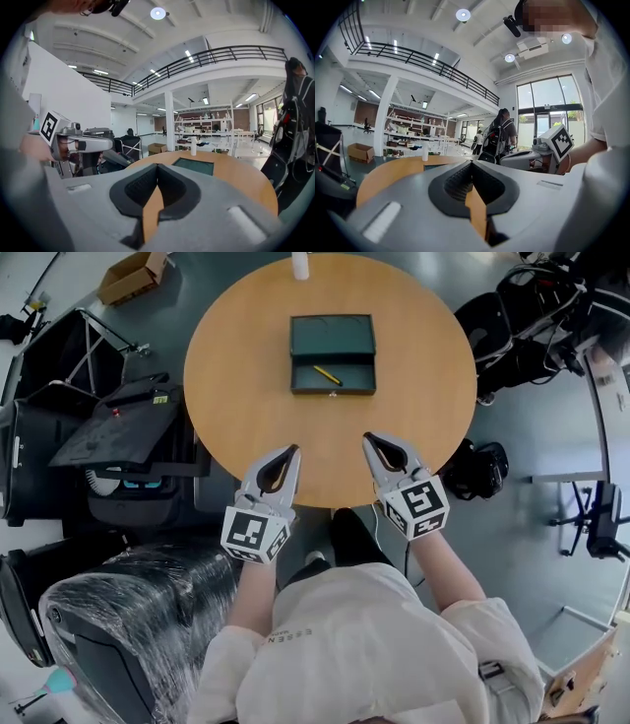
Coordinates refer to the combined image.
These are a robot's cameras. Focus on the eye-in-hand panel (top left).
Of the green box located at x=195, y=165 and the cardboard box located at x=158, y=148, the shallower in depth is the green box.
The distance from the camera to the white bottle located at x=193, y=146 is 0.68m.
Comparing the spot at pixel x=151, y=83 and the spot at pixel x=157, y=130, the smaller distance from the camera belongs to the spot at pixel x=151, y=83.
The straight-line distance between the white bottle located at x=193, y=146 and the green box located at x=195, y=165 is 0.30m.
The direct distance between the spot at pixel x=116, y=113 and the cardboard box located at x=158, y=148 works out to 3.61m.
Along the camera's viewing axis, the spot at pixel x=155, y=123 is 6.63m out.
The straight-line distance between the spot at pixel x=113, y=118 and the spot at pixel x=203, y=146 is 4.85m.
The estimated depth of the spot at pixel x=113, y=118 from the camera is 4.19m.
